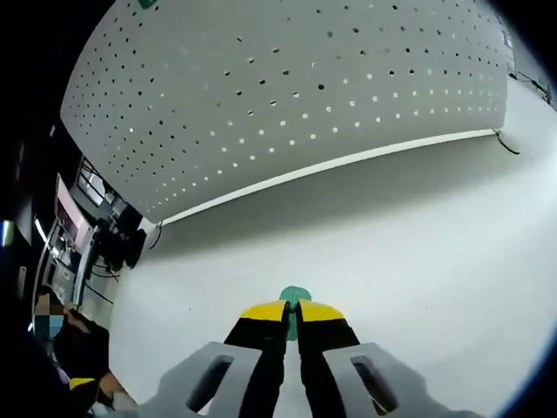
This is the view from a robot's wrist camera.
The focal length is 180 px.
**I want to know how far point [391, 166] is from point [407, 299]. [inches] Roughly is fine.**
6 in

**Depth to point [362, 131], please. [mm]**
182 mm

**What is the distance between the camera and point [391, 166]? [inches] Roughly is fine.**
7 in

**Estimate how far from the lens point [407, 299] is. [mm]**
107 mm

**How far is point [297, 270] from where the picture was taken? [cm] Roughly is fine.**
16 cm

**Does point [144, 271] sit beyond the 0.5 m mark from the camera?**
no

